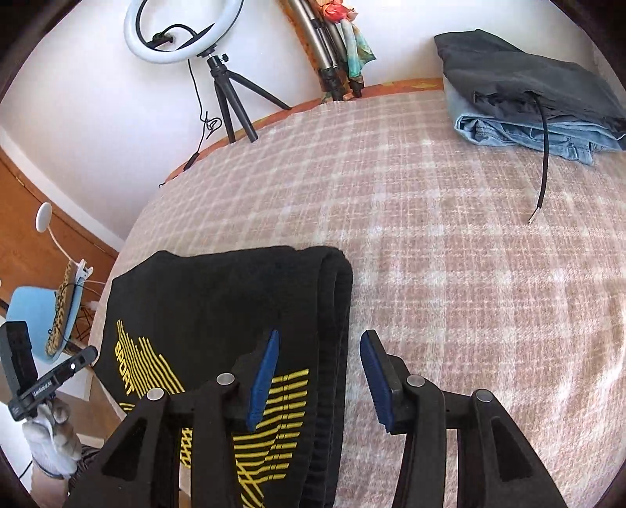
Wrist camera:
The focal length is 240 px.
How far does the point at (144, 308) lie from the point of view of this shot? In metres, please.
Somewhere near 0.263 metres.

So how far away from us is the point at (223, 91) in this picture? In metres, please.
Looks like 0.327 metres.

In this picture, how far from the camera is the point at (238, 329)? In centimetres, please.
Estimated at 17.1 centimetres.

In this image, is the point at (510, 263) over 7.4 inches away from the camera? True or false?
false

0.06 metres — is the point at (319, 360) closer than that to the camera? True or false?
false

